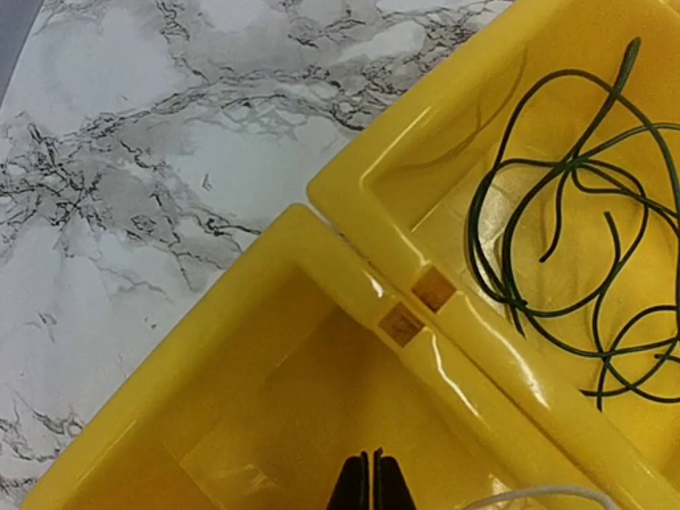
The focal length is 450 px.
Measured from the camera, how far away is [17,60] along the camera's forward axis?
23.0cm

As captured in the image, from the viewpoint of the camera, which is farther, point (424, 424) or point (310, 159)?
point (310, 159)

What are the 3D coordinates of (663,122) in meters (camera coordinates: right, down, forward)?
(0.099, -0.041, 0.108)

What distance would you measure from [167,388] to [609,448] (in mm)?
96

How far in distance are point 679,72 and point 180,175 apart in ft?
0.642

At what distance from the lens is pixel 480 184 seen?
0.161 metres

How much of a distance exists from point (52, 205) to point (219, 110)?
0.104m

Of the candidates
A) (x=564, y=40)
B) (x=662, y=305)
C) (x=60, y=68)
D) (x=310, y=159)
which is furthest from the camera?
(x=60, y=68)

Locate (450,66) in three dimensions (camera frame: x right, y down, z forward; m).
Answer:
(0.025, -0.044, 0.096)

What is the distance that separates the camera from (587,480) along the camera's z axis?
0.245ft

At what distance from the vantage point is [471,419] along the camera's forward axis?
82mm

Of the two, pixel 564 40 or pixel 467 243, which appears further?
pixel 467 243

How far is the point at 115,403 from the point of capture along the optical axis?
94 millimetres

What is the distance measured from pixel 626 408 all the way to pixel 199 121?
0.218 meters

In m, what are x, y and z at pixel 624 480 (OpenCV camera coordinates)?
(0.058, 0.048, 0.072)

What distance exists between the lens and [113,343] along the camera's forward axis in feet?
0.594

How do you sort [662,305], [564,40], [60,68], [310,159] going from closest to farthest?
[564,40] → [662,305] → [310,159] → [60,68]

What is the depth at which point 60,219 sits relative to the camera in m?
0.198

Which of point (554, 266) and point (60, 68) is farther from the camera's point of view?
point (60, 68)

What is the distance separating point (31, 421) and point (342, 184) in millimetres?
209

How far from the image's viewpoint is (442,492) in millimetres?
148

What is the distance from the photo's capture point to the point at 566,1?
3.75 inches

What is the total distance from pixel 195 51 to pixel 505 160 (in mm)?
158
